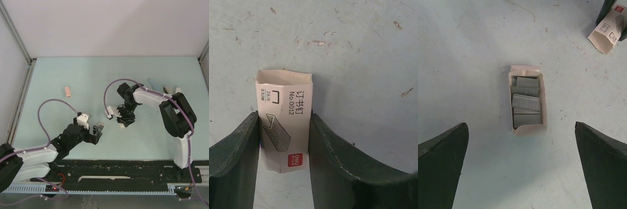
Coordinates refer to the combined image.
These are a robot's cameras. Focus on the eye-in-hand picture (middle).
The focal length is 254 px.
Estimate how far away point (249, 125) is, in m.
0.117
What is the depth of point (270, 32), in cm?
13.4
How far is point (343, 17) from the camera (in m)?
0.126
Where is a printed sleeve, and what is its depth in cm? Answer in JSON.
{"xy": [285, 118], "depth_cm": 12.9}
